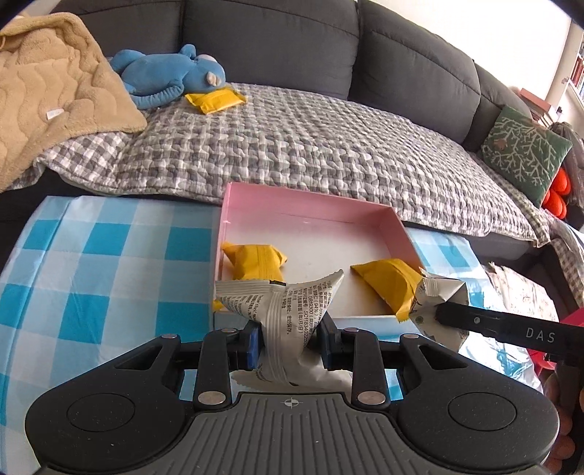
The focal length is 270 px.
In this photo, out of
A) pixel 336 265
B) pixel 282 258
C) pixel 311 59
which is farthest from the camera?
pixel 311 59

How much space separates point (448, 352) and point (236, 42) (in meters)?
0.864

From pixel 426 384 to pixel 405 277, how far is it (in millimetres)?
240

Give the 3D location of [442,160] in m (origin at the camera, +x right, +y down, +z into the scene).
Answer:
(0.384, -0.237, 0.596)

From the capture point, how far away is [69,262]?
247 mm

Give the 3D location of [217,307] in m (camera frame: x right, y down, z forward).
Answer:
(-0.061, 0.044, 0.215)

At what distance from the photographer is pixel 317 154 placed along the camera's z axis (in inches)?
16.81

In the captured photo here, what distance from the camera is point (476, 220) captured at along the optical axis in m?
0.514

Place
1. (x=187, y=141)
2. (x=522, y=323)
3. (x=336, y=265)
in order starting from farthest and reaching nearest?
(x=187, y=141), (x=336, y=265), (x=522, y=323)

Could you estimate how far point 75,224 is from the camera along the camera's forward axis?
0.282m

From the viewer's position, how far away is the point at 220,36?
0.588m

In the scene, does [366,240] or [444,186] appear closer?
[366,240]

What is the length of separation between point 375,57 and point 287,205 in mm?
738

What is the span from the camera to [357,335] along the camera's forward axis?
97mm

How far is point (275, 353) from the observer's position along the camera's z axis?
0.124m

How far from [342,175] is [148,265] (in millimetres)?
315

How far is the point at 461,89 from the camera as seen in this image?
0.798m

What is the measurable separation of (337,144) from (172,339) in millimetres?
446

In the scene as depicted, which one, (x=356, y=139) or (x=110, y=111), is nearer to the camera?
(x=110, y=111)

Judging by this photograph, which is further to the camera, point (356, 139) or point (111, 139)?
point (356, 139)

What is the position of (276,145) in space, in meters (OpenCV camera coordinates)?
(-0.026, -0.171, 0.414)

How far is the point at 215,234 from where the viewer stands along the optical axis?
34.3 cm

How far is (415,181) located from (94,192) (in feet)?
1.810
